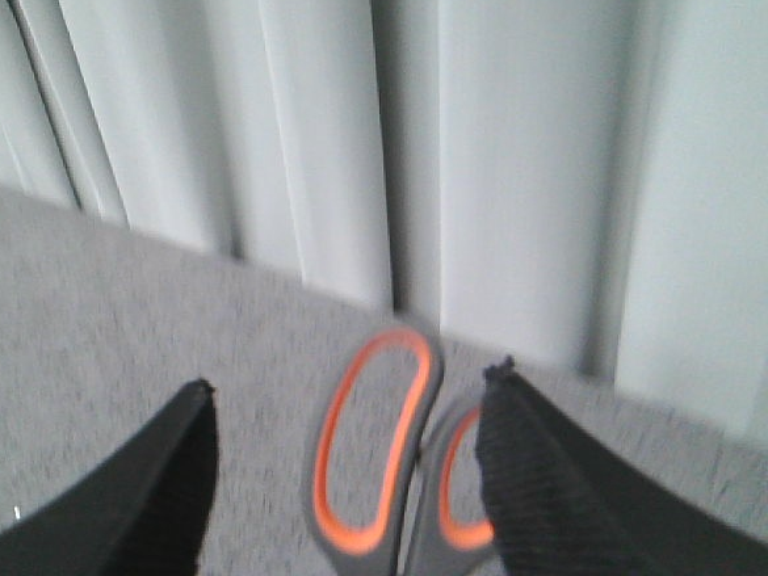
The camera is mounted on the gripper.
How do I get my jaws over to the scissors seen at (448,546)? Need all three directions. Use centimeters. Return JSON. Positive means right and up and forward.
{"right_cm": 2.9, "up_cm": -8.2, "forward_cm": 5.2}
